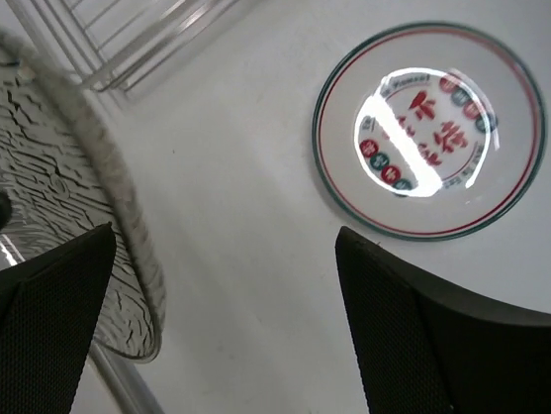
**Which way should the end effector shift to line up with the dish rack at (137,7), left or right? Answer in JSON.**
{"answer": "left"}

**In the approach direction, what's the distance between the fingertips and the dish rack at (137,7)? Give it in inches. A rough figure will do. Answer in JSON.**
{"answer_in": 14}

